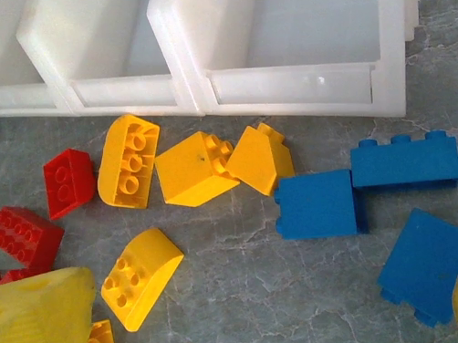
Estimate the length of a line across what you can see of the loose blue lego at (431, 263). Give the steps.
Actual size ≈ 3.9 cm
Endpoints: (410, 306), (451, 226)
Apparent size = √((451 − 410)² + (306 − 226)²) = 90 px
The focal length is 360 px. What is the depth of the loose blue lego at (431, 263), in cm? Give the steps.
Distance = focal length × actual size / apparent size = 360 × 3.9 / 90 = 15.6 cm
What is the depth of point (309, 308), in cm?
20.0
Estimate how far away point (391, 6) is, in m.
0.146
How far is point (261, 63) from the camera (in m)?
0.245
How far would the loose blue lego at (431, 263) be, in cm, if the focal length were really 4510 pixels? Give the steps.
Distance = focal length × actual size / apparent size = 4510 × 3.9 / 90 = 195.4 cm
